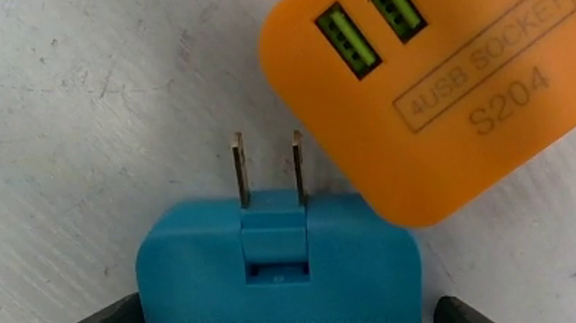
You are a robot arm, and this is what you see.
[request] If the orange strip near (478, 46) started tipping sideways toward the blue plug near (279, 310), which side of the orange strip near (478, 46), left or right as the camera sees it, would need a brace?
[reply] Left.
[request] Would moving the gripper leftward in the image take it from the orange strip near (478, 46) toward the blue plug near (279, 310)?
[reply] Yes.
